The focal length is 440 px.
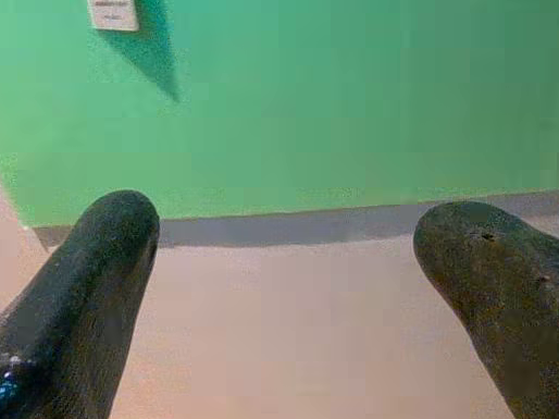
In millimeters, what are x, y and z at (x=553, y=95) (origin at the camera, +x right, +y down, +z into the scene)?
(206, -86, 338)

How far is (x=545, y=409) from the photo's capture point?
7.0 centimetres

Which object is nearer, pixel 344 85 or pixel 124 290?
pixel 124 290

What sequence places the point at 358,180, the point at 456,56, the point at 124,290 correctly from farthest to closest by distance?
the point at 358,180 → the point at 456,56 → the point at 124,290

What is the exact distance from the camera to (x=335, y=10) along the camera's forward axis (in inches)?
12.83

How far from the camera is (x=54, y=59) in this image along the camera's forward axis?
367mm

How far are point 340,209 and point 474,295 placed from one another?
13.17 inches

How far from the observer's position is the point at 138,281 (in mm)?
85

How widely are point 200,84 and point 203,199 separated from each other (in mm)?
116

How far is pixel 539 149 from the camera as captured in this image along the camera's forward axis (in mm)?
363

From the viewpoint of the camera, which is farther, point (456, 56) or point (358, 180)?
point (358, 180)

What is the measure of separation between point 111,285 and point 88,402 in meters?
0.018

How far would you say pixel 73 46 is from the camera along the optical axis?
1.174 feet

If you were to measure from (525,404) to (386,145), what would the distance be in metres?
0.319

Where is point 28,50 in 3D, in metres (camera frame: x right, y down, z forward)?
(-0.214, -0.136, 0.363)

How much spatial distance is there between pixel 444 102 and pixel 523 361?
31.2 centimetres

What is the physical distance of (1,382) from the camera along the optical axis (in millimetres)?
52

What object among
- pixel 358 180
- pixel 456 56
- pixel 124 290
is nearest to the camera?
pixel 124 290

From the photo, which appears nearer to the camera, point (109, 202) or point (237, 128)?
point (109, 202)

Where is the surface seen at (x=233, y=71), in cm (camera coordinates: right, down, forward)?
(-3.8, -11.4, 36.0)

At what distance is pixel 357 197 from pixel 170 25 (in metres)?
0.218

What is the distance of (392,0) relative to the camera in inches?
12.51

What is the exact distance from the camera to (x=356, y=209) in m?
0.417
